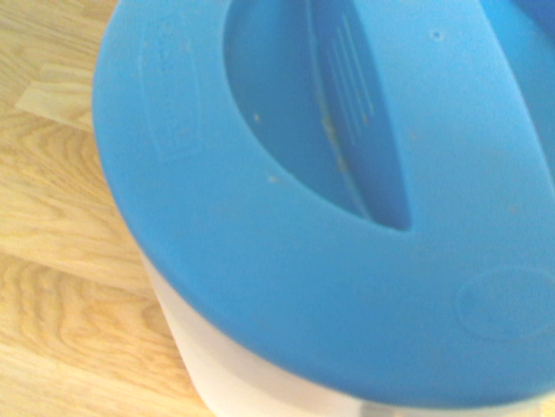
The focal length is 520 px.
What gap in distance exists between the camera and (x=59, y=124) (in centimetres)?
39.5

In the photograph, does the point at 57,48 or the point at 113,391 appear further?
the point at 57,48

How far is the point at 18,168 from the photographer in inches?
14.59

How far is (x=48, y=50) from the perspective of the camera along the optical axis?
43.0 cm

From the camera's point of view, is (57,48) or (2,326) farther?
(57,48)

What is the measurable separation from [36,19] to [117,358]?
297mm

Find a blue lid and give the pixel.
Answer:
(286, 261)

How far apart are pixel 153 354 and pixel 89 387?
0.130 ft

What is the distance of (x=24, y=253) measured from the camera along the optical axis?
34.1cm

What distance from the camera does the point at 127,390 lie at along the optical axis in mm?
309

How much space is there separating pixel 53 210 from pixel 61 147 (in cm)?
5.3

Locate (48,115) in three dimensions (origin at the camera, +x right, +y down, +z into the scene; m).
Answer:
(-0.172, -0.067, 0.398)

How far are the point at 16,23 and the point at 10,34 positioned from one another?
12mm

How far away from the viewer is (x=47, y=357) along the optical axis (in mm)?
312

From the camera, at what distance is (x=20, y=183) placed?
0.365 m

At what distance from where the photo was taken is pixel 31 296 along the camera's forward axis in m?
0.328

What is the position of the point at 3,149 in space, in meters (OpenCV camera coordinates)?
(-0.194, -0.038, 0.376)
